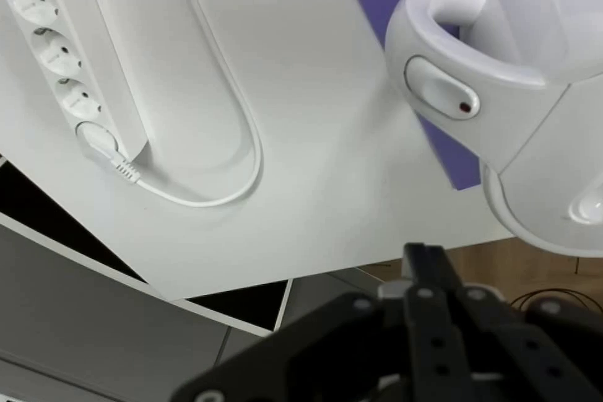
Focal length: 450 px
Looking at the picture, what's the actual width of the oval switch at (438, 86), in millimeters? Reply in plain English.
The breadth of the oval switch at (438, 86) is about 15 mm.
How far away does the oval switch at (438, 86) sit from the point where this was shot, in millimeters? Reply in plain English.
From the viewpoint of this photo, the oval switch at (438, 86) is 203 mm away.
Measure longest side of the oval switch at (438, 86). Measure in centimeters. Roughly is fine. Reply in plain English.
The longest visible dimension of the oval switch at (438, 86) is 4 cm.
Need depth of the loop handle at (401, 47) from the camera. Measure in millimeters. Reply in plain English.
Looking through the camera, the loop handle at (401, 47) is about 213 mm away.
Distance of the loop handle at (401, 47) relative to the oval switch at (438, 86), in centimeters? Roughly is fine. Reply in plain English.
Straight-line distance, the oval switch at (438, 86) to the loop handle at (401, 47): 3 cm.
